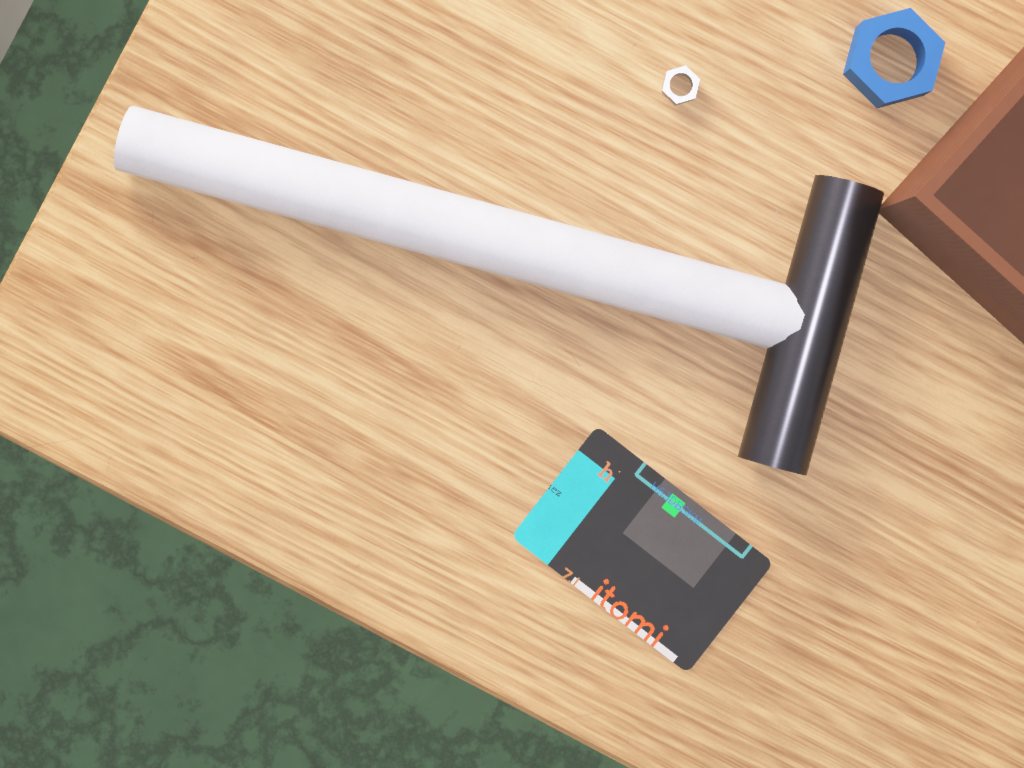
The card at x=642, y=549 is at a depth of 77.6 cm.
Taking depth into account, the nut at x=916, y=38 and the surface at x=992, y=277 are 10.4 cm apart.
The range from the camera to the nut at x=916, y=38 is 76.0 cm.
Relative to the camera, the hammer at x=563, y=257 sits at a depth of 74.9 cm.
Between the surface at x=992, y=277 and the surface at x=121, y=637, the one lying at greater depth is the surface at x=121, y=637.
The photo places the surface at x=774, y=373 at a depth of 75.3 cm.
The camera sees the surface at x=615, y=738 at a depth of 77.8 cm.
